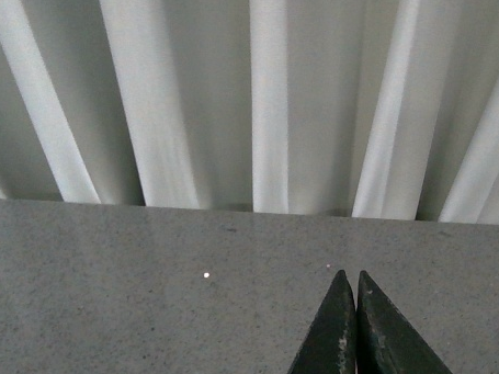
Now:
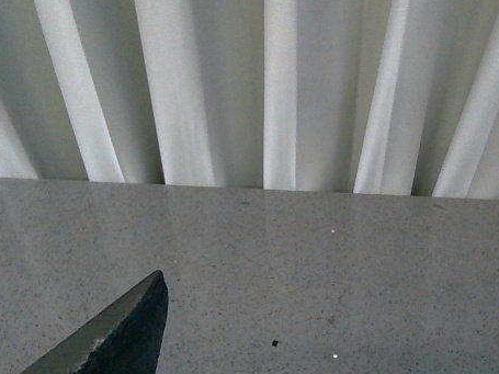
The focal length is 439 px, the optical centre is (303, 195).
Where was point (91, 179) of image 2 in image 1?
[64, 199]
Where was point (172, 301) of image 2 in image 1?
[144, 357]
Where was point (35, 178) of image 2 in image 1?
[3, 198]
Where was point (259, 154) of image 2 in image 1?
[248, 172]
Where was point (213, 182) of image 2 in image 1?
[197, 204]
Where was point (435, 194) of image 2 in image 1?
[443, 219]
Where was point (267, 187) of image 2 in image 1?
[256, 209]
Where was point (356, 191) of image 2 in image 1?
[356, 215]
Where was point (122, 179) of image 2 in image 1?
[97, 200]
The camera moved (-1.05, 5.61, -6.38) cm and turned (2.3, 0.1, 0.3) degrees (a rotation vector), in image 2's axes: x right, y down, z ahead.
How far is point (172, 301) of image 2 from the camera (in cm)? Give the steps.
In image 1: (144, 357)
Lens distortion: small
Without the rotation = (144, 357) rotated by (-2.3, -0.1, -0.3) degrees = (142, 378)
Shift in y = 378 - 301 = 77 px
Pixels from centre = 378 - 195 = 183 px
Depth = (focal length * move down - pixels from centre * move ahead) / shift = (439 * 5.61 - 183 * (-6.38)) / 77 = (2462.79 - (-1167.54)) / 77 = 3630.33 / 77 = 47.1 cm
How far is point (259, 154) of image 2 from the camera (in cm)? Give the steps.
In image 1: (248, 172)
Lens distortion: small
Without the rotation = (248, 172) rotated by (-2.3, -0.1, -0.3) degrees = (247, 190)
Shift in y = 190 - 154 = 36 px
Pixels from centre = 190 - 195 = -5 px
Depth = (focal length * move down - pixels from centre * move ahead) / shift = (439 * 5.61 - (-5) * (-6.38)) / 36 = (2462.79 - 31.9) / 36 = 2430.89 / 36 = 67.5 cm
